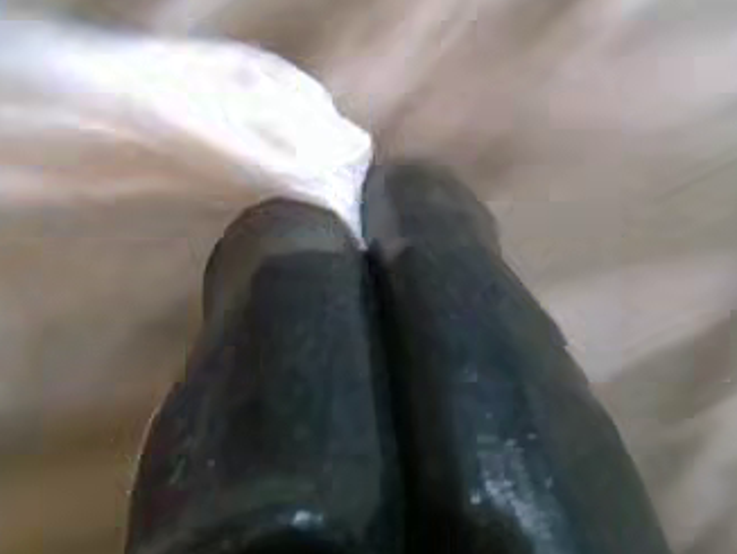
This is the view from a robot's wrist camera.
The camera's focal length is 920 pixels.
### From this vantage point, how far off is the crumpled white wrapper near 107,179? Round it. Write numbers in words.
Eleven centimetres.

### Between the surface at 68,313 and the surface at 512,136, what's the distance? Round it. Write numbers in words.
Six centimetres.

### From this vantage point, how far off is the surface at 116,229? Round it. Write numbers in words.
Eleven centimetres.

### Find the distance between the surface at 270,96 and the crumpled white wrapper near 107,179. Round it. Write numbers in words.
Two centimetres.

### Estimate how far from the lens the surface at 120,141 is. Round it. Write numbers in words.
Ten centimetres.

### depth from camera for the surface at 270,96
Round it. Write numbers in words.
Eleven centimetres.

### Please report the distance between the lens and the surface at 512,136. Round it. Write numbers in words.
Twelve centimetres.

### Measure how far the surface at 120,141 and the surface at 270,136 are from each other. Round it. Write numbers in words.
Two centimetres.

